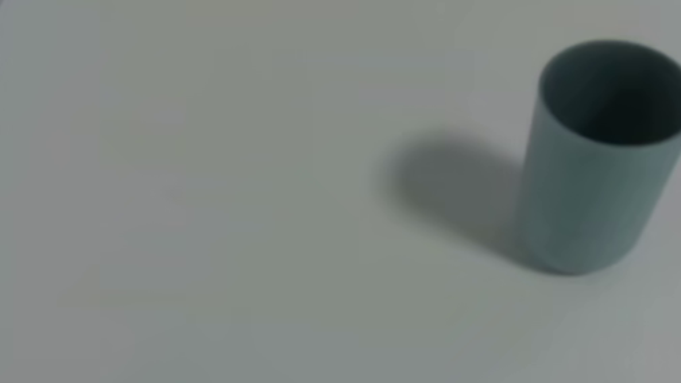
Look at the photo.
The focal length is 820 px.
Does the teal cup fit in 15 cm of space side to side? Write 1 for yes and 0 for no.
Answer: 1
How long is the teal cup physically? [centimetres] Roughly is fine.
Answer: 11
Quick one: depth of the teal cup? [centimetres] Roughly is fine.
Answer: 34
